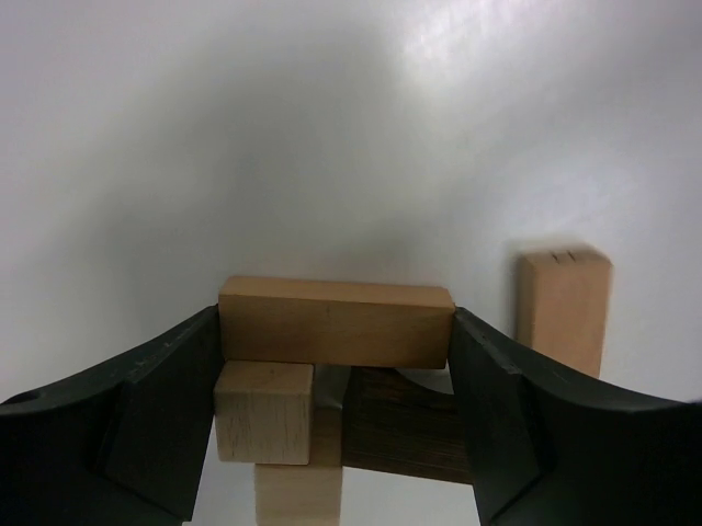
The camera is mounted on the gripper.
How far is the tower at (264, 411) from where the picture was taken?
Answer:
Roughly 5.1in from the viewpoint.
Determine the distance from the tower at (264, 411) to pixel (343, 326).
Answer:
~1.4in
What's the depth of pixel (343, 326) in this frame?
Answer:
It's 5.3in away.
Need depth of pixel (188, 25) from the camera.
Answer:
Its depth is about 4.6in.
Where along the depth axis is pixel (342, 22), counting from the camera?
Answer:
Maybe 4.6in.
I'd like the distance from the camera to pixel (205, 166).
Answer:
The camera is 5.1in from pixel (205, 166).
Say the depth of pixel (278, 333).
Answer:
Roughly 5.3in from the viewpoint.
What's the straight distance from pixel (278, 333) over to pixel (483, 126)?
Answer:
About 3.5in.
